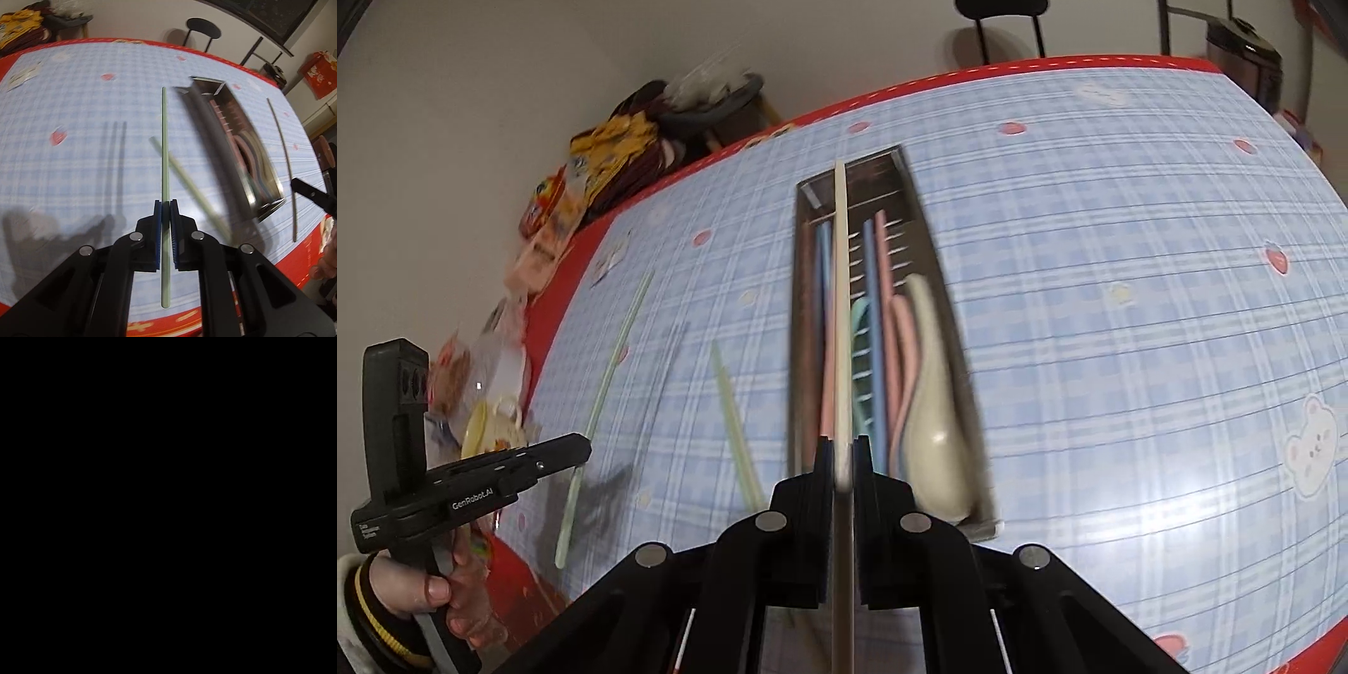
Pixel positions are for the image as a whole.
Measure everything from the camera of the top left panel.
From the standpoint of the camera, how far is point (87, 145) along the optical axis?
0.666 feet

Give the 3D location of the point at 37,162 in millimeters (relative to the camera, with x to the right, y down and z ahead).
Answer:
(-183, -8, 169)

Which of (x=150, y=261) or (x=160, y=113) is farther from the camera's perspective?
(x=160, y=113)

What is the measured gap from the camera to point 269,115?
0.399m

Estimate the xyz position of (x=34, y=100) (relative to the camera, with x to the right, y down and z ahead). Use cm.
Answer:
(-24.6, -12.6, 19.7)

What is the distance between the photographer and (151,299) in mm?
150

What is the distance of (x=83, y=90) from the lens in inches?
9.26

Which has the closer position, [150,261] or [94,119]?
[150,261]

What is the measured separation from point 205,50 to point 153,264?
3.938ft

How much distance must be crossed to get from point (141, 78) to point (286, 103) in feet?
2.109

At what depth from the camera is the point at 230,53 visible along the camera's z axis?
108.5 cm

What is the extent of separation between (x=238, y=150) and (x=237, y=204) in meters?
0.101

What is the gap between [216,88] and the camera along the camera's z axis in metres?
0.320

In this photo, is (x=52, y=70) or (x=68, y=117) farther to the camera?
(x=52, y=70)

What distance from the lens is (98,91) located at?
9.59 inches

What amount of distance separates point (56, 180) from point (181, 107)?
0.245 metres

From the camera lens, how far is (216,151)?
26.8cm
